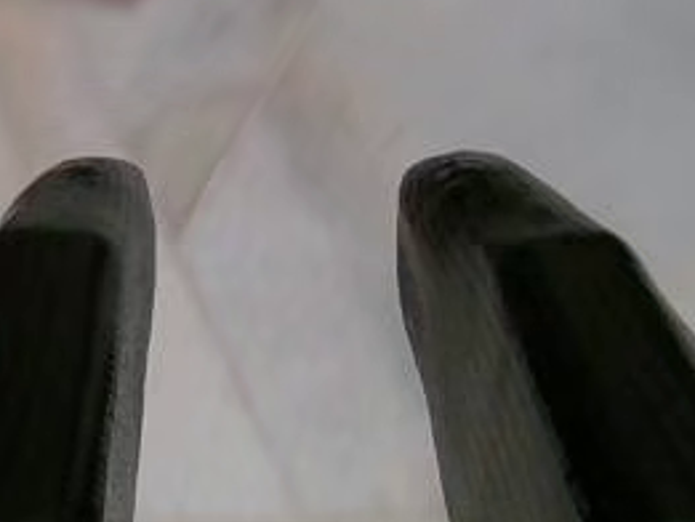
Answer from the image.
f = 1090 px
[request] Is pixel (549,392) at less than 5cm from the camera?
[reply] nope
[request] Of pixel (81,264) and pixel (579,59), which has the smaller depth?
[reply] pixel (81,264)
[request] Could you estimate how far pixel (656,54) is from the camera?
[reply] about 64.8cm
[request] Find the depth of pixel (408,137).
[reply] about 65.7cm
